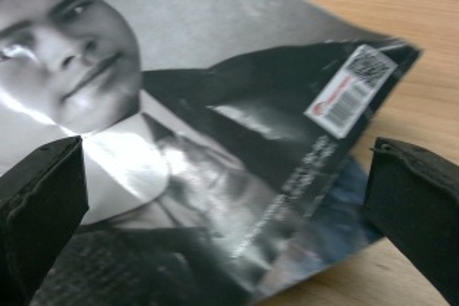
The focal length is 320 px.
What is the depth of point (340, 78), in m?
0.11
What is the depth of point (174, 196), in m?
0.11
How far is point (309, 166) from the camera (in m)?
0.10
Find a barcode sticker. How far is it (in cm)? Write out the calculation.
Location: (350, 90)
Edge pixels: (333, 77), (368, 102)
Size in pixels = √((368 − 333)² + (102 − 77)²) = 43 px
Actual size ≈ 1.4 cm
Depth = focal length × actual size ÷ size in pixels = 320 × 1.4 ÷ 43 = 10.4 cm
